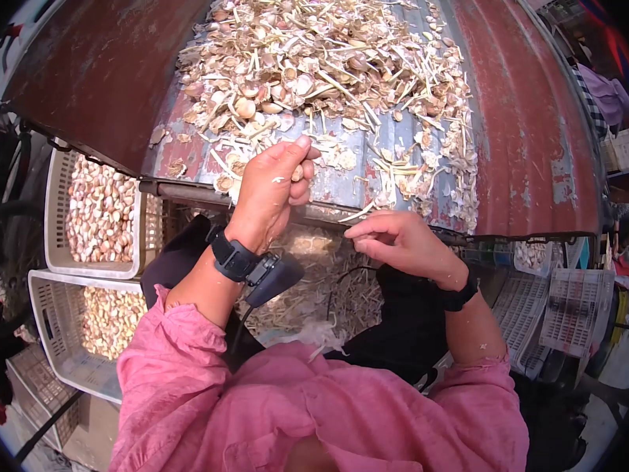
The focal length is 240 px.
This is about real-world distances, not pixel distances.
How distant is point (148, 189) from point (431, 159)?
1.533 feet

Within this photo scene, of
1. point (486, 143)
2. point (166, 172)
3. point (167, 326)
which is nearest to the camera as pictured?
point (167, 326)

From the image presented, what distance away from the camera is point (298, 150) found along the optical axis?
226mm

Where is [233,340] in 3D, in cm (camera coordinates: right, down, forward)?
(-10.8, 14.1, 29.0)

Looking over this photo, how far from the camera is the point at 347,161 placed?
337 mm

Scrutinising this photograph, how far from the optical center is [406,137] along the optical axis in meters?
0.370

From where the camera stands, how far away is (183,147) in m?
0.299

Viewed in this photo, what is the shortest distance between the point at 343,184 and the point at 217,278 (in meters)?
0.212

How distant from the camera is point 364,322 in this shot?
750 millimetres

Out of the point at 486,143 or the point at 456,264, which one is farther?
the point at 486,143

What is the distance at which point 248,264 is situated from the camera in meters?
0.223

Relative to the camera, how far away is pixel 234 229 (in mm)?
219

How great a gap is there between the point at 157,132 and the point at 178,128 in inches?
1.38

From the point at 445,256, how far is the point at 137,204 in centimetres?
53.2

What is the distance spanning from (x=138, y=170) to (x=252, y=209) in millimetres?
219

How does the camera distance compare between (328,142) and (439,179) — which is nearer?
(328,142)

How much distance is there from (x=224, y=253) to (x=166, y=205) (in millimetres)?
481

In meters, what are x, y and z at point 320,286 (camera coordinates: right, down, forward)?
(0.015, 0.128, 0.608)

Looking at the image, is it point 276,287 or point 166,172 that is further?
point 166,172

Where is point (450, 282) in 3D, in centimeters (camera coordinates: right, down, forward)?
(15.2, 5.2, 23.6)

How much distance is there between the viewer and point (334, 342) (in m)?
0.369

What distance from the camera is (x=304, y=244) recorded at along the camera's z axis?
0.575m

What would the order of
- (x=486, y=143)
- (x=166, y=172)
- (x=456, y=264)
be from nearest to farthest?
(x=456, y=264) < (x=166, y=172) < (x=486, y=143)
